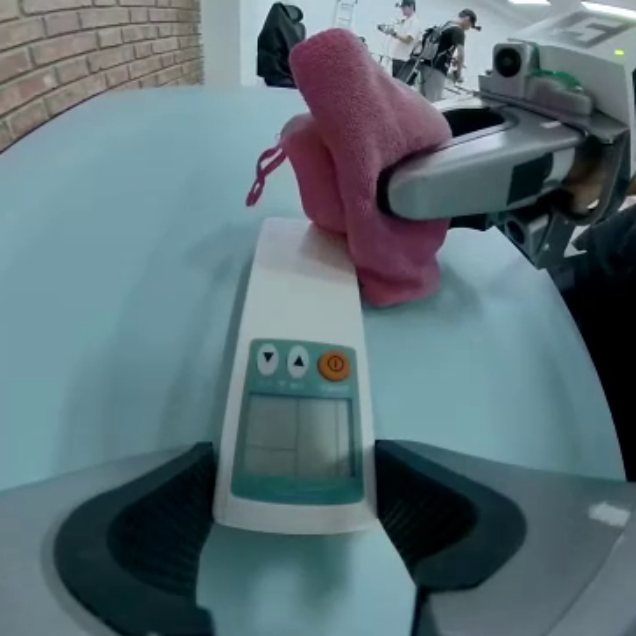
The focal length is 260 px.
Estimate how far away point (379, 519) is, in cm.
9.2
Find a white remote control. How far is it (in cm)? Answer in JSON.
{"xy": [296, 384], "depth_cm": 10.0}
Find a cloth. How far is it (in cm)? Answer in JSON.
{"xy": [360, 163], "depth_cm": 9.4}
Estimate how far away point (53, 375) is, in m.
0.11
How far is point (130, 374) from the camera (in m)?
0.11
